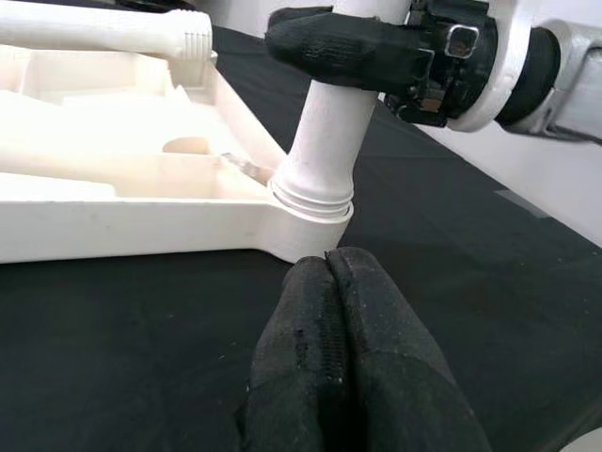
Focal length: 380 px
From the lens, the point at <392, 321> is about 65 mm away.
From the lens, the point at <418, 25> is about 155 mm away.
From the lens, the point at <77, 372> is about 158 mm away.
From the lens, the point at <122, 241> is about 198 mm away.
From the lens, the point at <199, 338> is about 187 mm away.
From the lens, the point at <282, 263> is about 246 mm away.
